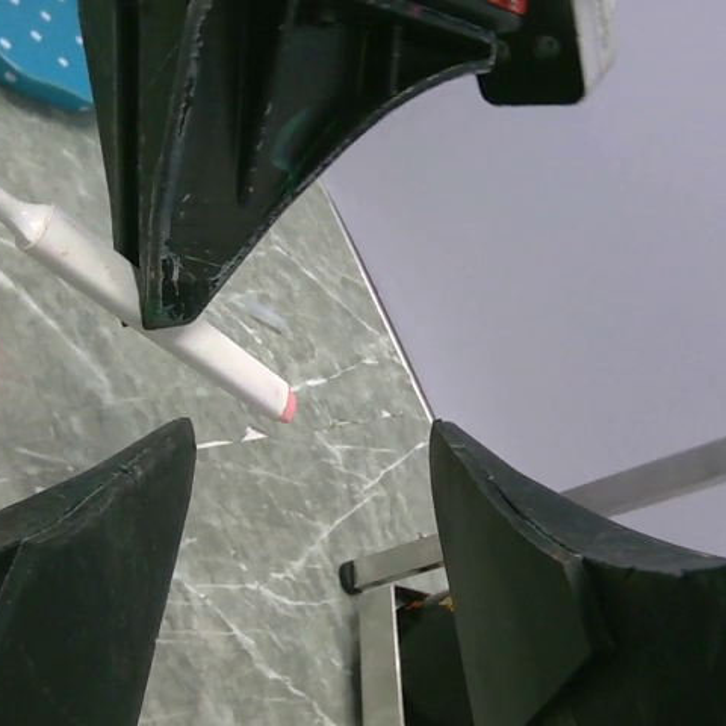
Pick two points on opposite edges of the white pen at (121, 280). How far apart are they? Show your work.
Actual size ≈ 1.2 cm
Edges: (103, 306), (132, 266)
Size in the image = √((132 − 103)² + (306 − 266)²) = 49 px
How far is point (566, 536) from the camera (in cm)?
7.5
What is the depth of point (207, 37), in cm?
12.1
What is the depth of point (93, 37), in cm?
13.5
